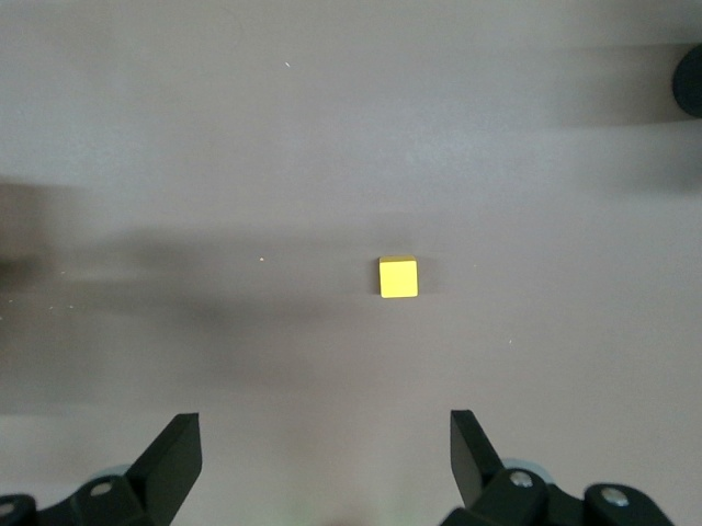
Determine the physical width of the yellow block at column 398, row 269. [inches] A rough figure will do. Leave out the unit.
2

